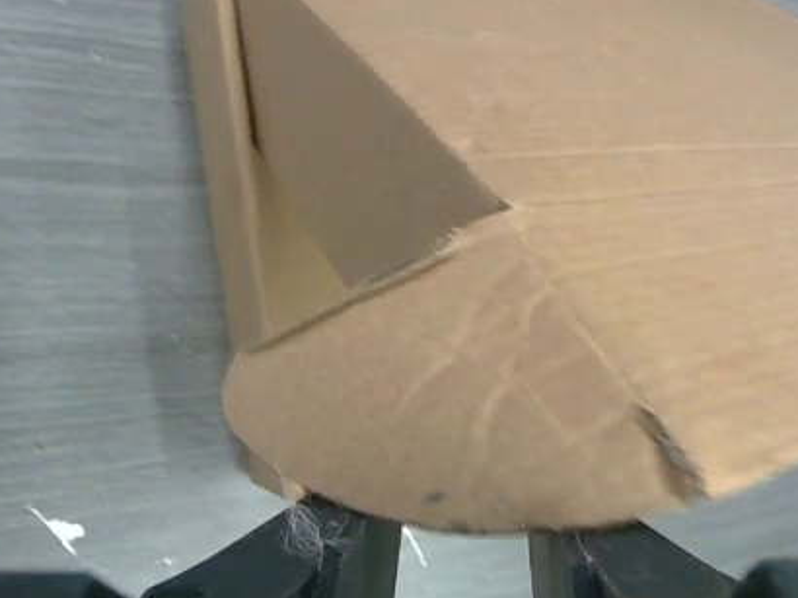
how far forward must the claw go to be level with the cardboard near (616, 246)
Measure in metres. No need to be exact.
0.02 metres in the pointing direction.

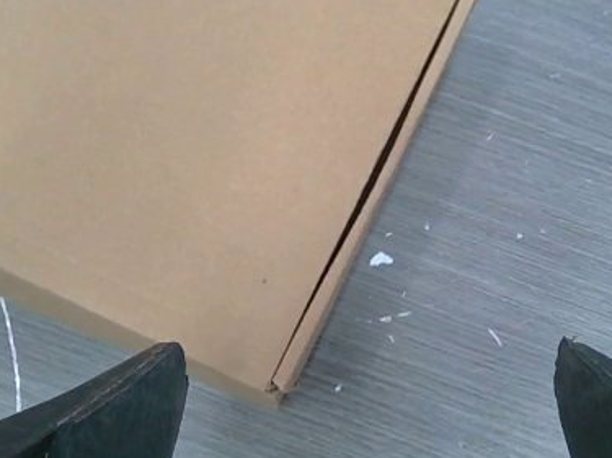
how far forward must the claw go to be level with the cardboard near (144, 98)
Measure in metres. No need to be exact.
0.13 metres in the pointing direction.

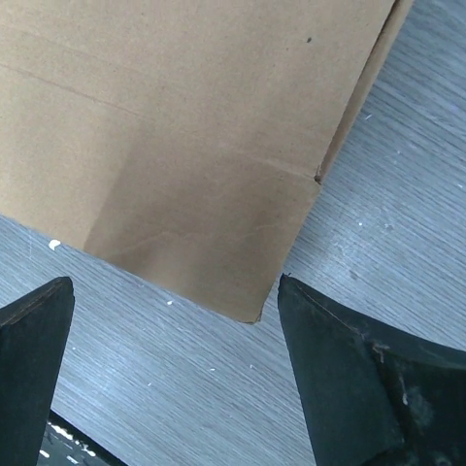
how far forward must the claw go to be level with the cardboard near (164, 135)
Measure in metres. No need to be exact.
0.03 metres in the pointing direction.

